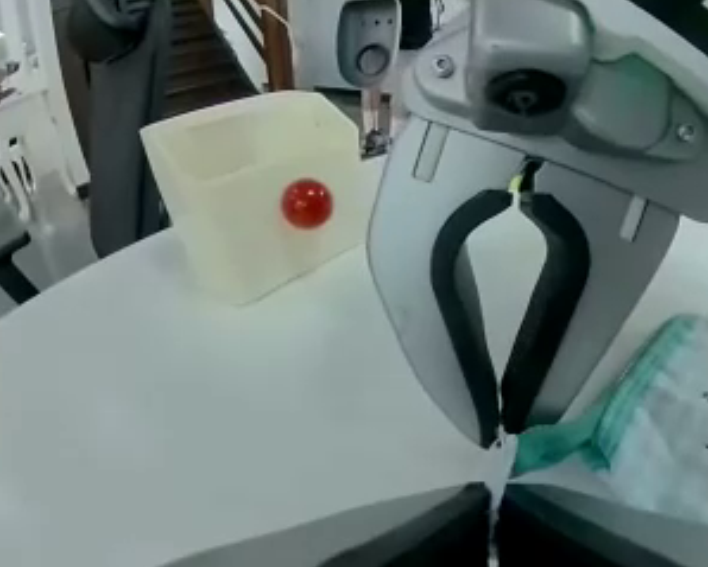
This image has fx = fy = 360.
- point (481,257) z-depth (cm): 25.5
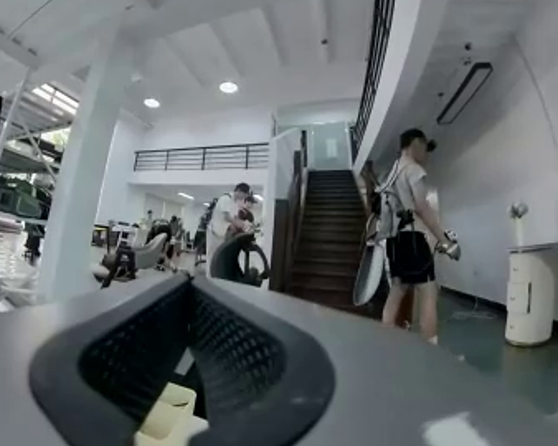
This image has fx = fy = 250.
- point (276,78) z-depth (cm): 645.2
